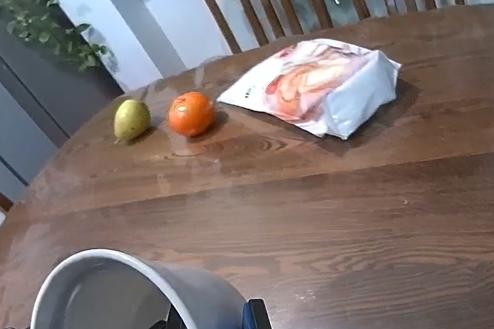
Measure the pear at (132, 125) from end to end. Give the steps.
True size ≈ 6.4 cm
Endpoints: (132, 99), (132, 140)
Size in the image = 140 - 99 = 41 px
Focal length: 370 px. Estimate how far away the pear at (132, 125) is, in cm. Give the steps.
Distance = focal length · true size / size in the image = 370 · 6.4 / 41 = 57.8 cm
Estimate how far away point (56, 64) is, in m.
1.289
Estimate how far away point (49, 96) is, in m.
1.279
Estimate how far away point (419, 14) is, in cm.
43.1
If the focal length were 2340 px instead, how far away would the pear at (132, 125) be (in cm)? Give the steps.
Distance = focal length · true size / size in the image = 2340 · 6.4 / 41 = 365.3 cm
